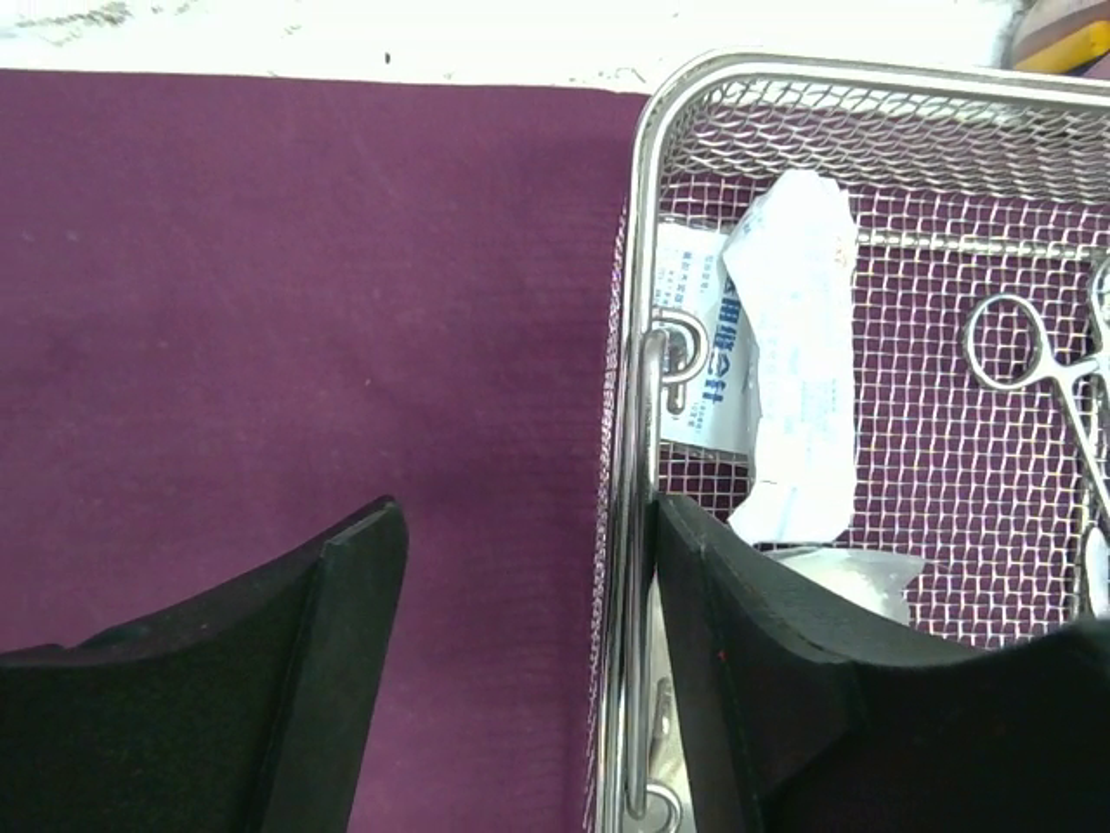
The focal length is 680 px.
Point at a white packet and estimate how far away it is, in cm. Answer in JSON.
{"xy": [791, 250], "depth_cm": 19.5}
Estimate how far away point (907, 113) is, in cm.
16.6
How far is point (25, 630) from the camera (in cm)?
20.5
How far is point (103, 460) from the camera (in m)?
0.204
